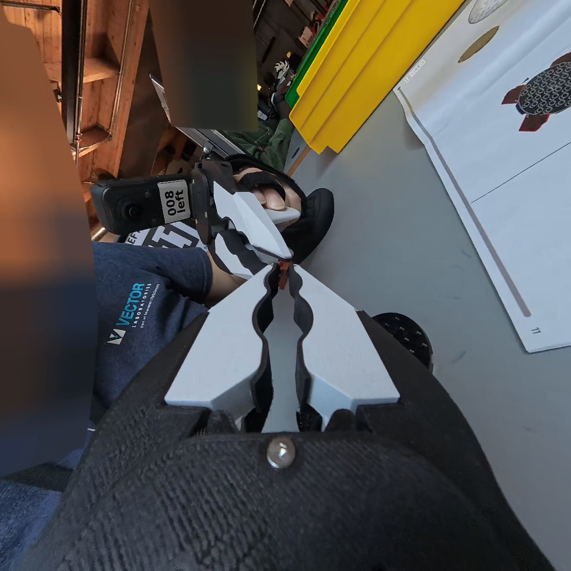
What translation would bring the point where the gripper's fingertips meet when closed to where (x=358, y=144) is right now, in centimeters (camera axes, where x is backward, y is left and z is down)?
(-20.3, -11.0, -19.6)

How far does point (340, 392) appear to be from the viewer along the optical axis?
0.066 m

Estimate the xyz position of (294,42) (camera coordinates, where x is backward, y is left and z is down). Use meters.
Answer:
(-4.835, -0.189, -4.901)

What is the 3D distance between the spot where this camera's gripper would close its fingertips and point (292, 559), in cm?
12.8

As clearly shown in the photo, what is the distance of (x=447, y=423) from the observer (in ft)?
0.194

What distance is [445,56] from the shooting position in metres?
0.258

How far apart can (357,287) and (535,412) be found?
0.131 meters

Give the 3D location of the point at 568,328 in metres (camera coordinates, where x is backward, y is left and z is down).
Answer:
(-0.090, -0.106, 0.016)

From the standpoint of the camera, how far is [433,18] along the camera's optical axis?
11.35 inches

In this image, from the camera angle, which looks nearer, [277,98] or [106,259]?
[106,259]

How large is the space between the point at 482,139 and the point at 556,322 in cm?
13.8

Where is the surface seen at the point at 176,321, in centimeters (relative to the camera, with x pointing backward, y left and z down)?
(-33.9, 15.4, 5.1)

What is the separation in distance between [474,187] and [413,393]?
15.3cm

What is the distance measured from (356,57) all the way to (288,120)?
2.454ft

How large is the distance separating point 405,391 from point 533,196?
13.1 centimetres

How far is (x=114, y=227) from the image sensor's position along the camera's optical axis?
0.676ft

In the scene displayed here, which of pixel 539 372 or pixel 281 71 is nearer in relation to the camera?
pixel 539 372

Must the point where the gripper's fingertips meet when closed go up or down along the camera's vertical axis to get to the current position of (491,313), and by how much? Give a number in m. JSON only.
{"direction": "down", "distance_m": 0.027}

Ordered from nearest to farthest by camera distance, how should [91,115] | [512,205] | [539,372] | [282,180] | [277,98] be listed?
1. [539,372]
2. [512,205]
3. [282,180]
4. [277,98]
5. [91,115]

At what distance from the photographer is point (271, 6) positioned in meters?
4.646

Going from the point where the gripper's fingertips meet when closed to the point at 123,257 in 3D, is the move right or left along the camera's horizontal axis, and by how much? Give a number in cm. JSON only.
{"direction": "left", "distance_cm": 24.8}

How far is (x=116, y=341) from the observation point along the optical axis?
0.954ft

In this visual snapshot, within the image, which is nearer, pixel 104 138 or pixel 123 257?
pixel 123 257

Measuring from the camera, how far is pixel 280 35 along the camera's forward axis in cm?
479.8

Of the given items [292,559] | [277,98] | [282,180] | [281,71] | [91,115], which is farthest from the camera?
[91,115]

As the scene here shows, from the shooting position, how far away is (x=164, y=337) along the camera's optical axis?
0.317 meters

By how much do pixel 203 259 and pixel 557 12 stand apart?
1.496ft
